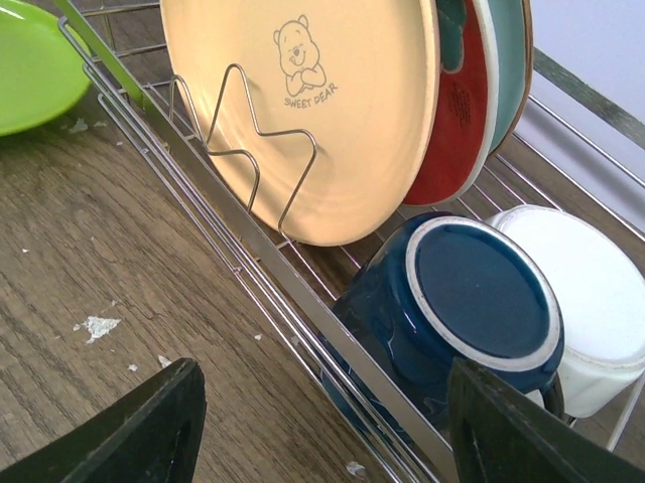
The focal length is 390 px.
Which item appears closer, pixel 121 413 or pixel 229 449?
pixel 121 413

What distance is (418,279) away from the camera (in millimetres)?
148

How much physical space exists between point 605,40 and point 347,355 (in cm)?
40.2

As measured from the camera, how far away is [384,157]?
18.5cm

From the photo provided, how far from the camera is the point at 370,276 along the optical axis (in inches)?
6.40

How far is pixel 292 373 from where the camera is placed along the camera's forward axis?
23.1 cm

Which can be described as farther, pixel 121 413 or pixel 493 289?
pixel 493 289

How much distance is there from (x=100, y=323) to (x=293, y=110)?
6.41 inches

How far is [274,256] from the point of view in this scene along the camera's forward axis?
0.140 metres

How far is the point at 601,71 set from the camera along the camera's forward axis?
36.9 centimetres

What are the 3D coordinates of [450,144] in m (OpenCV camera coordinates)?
(0.065, -0.048, 0.194)

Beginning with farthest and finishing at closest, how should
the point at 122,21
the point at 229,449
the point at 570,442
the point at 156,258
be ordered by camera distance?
the point at 122,21
the point at 156,258
the point at 229,449
the point at 570,442

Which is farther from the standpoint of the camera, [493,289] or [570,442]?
[493,289]

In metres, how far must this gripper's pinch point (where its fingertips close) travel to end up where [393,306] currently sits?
0.057

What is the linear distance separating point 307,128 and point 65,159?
0.584ft

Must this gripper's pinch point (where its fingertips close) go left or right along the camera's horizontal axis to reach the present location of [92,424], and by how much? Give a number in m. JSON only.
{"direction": "left", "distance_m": 0.038}

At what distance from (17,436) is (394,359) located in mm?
177

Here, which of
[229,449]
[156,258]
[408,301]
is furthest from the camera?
[156,258]

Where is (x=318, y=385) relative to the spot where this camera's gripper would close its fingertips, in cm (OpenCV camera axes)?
(-0.3, 5.1, 13.5)

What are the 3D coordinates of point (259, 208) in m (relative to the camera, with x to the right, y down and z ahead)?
(-0.041, -0.022, 0.263)

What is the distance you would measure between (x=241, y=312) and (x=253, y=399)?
0.174 feet

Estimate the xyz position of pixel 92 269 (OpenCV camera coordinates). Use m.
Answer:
(-0.137, 0.017, 0.234)

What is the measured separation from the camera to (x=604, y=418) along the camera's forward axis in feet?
0.894

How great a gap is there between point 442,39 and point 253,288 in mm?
175

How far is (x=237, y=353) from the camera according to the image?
0.752 ft

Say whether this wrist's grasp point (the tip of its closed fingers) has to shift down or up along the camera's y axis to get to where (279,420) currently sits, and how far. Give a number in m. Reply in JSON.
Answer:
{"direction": "down", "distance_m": 0.064}

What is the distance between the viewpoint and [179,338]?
0.739ft
